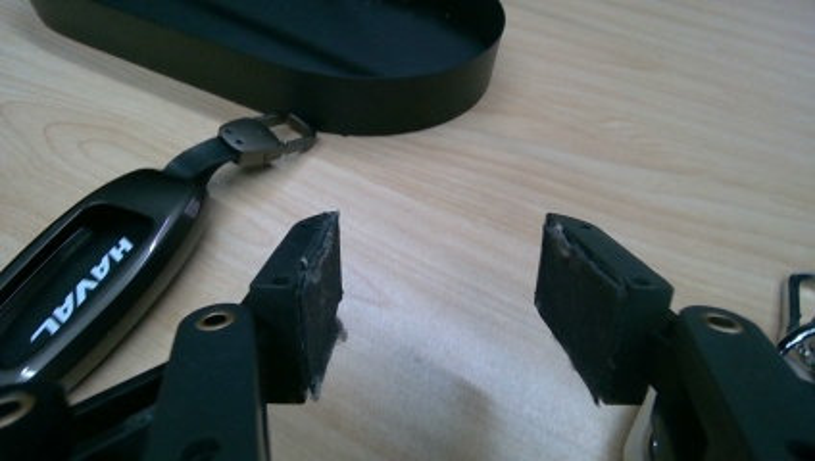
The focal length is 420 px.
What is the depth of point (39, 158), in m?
0.171
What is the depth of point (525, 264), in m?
0.156
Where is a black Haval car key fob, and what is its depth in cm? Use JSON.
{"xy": [83, 283], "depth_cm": 12.0}
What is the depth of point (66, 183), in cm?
16.4
